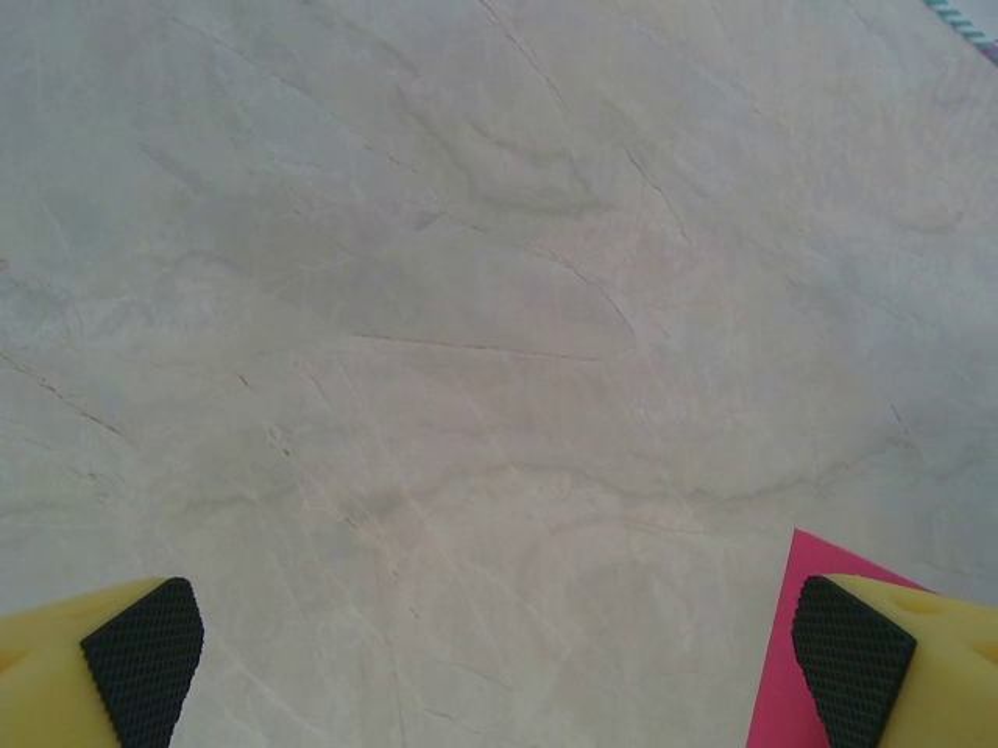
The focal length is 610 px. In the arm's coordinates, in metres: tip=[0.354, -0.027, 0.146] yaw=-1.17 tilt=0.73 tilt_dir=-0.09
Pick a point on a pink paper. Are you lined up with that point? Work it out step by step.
Pink paper: at (785, 717)
Going straight down, the gripper lands at: (348, 541)
Error right in the image: about 0.189 m
Error up in the image: about -0.084 m
Image right, in the arm's axes = (cos(yaw), sin(yaw)) = (cos(-1.17), sin(-1.17)) = (0.390, -0.921)
Image up, in the arm's axes = (-sin(yaw), cos(yaw)) = (0.921, 0.390)
Move = error right * image right + error up * image up = 0.189 * (0.390, -0.921) + (-0.084) * (0.921, 0.390) = (-0.004, -0.207) m
New position = tip + move = (0.354, -0.027) + (-0.004, -0.207) = (0.350, -0.234) m
Length of the move = sqrt((-0.004)^2 + (-0.207)^2) = 0.207 m
Lined up (within 0.02 m)? 0.207 >= 0.02, so no
